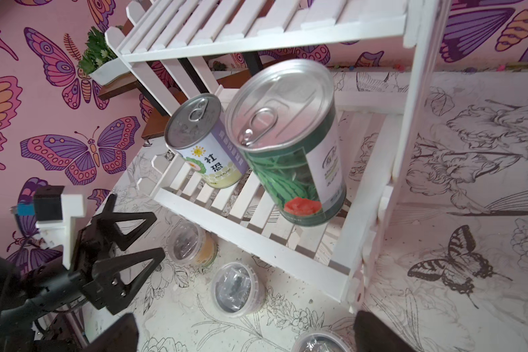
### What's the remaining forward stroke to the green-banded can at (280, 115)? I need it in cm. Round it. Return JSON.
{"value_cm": 9}

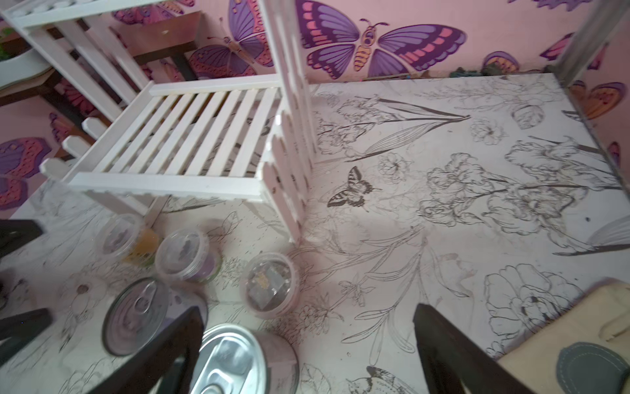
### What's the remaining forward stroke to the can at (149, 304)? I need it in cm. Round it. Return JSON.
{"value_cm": 11}

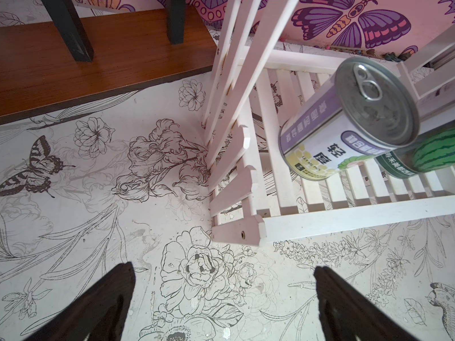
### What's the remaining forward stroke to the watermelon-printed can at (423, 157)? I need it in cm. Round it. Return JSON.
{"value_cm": 12}

